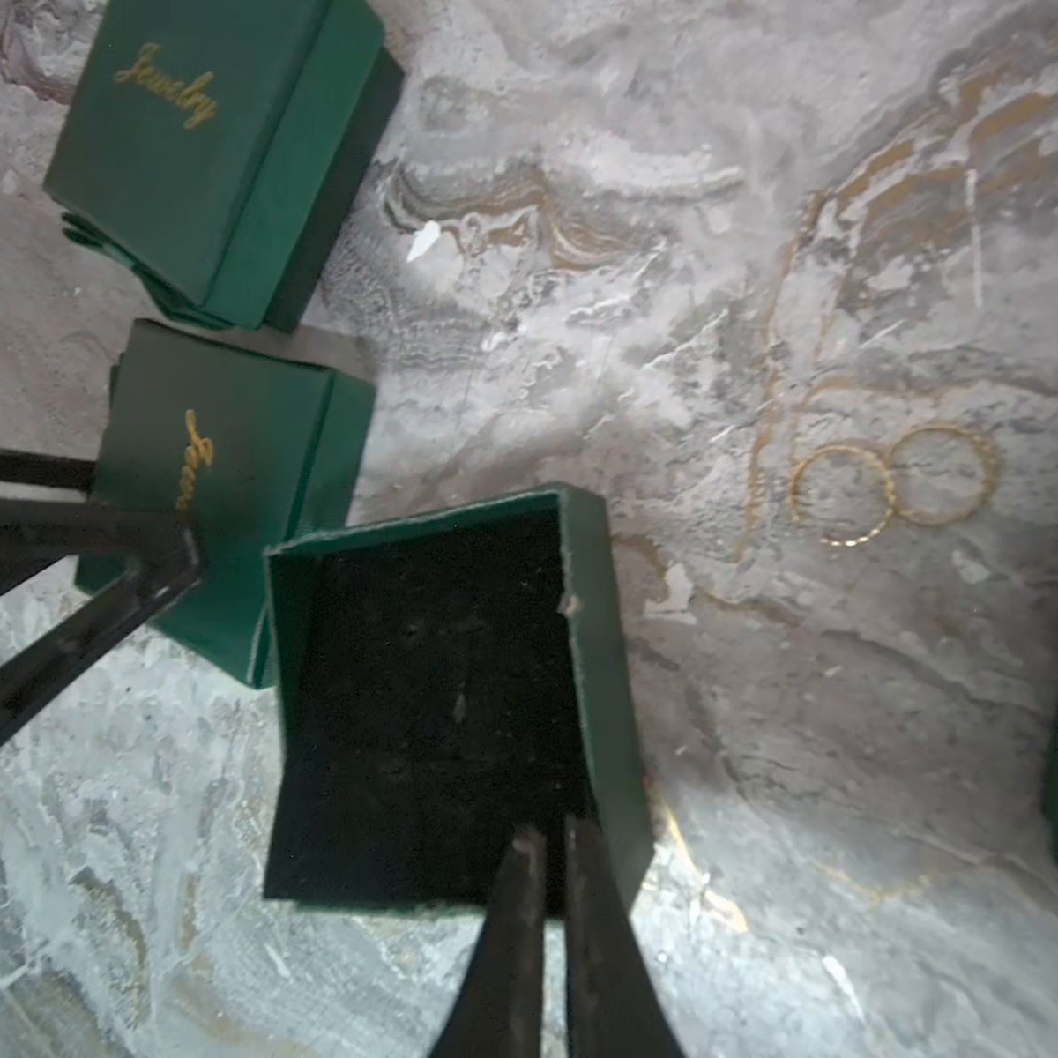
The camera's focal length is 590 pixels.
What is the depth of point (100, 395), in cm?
22.3
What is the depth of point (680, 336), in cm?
14.5
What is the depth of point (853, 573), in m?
0.129
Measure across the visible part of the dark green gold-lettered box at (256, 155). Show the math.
True span ≈ 8.5 cm
Endpoints: (78, 90), (356, 192)
Span in pixels = √((356 - 78)² + (192 - 90)²) = 296 px
